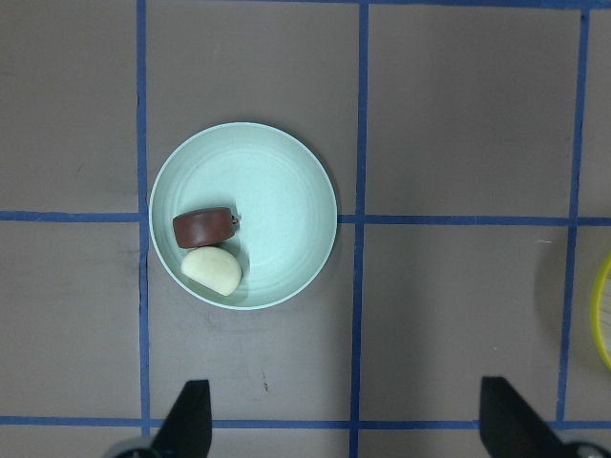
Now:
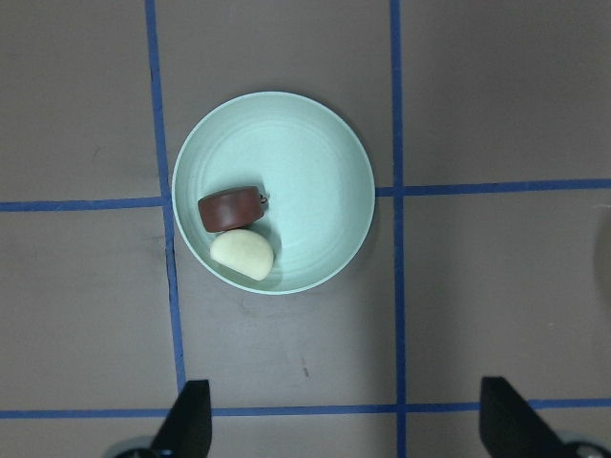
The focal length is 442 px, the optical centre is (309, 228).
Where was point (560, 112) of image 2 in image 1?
[506, 156]
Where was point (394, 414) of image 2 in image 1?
[348, 430]
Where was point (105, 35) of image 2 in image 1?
[97, 62]
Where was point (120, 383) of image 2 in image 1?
[85, 391]
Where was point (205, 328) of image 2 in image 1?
[172, 340]
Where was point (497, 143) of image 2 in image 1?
[450, 181]
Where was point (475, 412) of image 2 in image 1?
[422, 431]
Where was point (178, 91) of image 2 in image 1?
[161, 116]
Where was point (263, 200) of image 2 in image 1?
[235, 221]
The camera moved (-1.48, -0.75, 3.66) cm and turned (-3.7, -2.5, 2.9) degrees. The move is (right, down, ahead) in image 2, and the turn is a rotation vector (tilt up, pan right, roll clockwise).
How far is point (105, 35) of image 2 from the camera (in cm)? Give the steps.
Match in image 1: (97, 62)
Lens distortion: small
Corrected for the turn = (97, 62) rotated by (3.7, 2.5, -2.9) degrees = (106, 43)
Parallax in y = 43 - 35 = 8 px, too small to triangulate
Estimated depth ≈ 44.7 cm
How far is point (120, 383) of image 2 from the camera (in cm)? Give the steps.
Match in image 1: (85, 391)
Lens distortion: small
Corrected for the turn = (85, 391) rotated by (3.7, 2.5, -2.9) degrees = (121, 366)
Parallax in y = 366 - 383 = -17 px
Pixels from centre = 366 - 228 = 138 px
Depth = (focal length × move down - pixels from centre × move ahead) / parallax = (442 × (-0.75) - 138 × 3.66) / (-17) = (-331.5 - 505.08) / (-17) = -836.58 / (-17) = 49.2 cm
